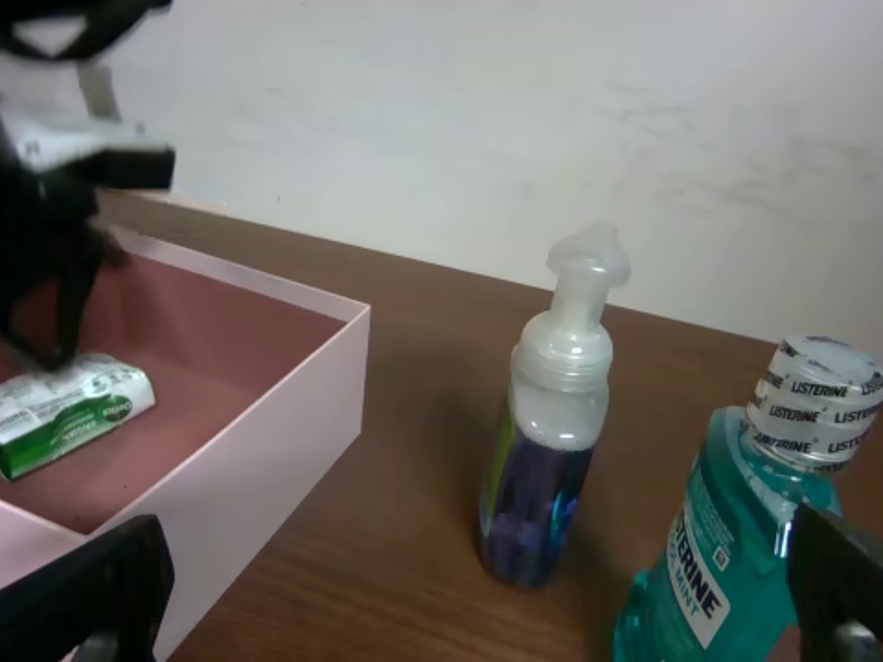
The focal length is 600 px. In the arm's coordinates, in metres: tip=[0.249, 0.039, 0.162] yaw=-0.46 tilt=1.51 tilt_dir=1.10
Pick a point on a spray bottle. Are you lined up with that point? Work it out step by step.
Spray bottle: pixel (558, 442)
Spot straight below the gripper: below the picture
Gap right in the picture: about 0.055 m
Gap up in the picture: about 0.133 m
Picture right, in the arm's axes = (cos(yaw), sin(yaw)) = (cos(-0.46), sin(-0.46)) = (0.896, -0.444)
Picture up, in the arm's axes = (-sin(yaw), cos(yaw)) = (0.444, 0.896)
Move = gap right * picture right + gap up * picture up = 0.055 * (0.896, -0.444) + 0.133 * (0.444, 0.896) = (0.108, 0.095) m
Target = tip + move = (0.249, 0.039) + (0.108, 0.095) = (0.357, 0.134) m
Length of the move = sqrt(0.108^2 + 0.095^2) = 0.144 m
Lined up (within 0.02 m)? 0.144 >= 0.02, so no
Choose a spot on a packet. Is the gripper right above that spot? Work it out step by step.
Packet: pixel (48, 414)
Spot straight below the gripper: below the picture
Gap right in the picture: about -0.197 m
Gap up in the picture: about 0.185 m
Picture right, in the arm's axes = (cos(yaw), sin(yaw)) = (cos(-0.46), sin(-0.46)) = (0.896, -0.444)
Picture up, in the arm's axes = (-sin(yaw), cos(yaw)) = (0.444, 0.896)
Move = gap right * picture right + gap up * picture up = -0.197 * (0.896, -0.444) + 0.185 * (0.444, 0.896) = (-0.094, 0.253) m
Target = tip + move = (0.249, 0.039) + (-0.094, 0.253) = (0.155, 0.292) m
Length of the move = sqrt((-0.094)^2 + 0.253^2) = 0.270 m
Lined up (within 0.02 m)? 0.270 >= 0.02, so no
